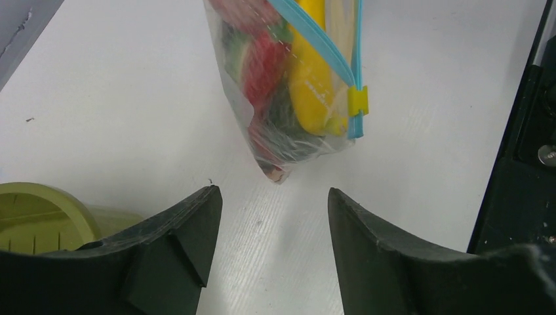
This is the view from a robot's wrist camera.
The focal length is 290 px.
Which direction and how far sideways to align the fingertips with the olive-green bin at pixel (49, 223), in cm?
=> 28.7 left
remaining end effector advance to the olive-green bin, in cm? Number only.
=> 7.6
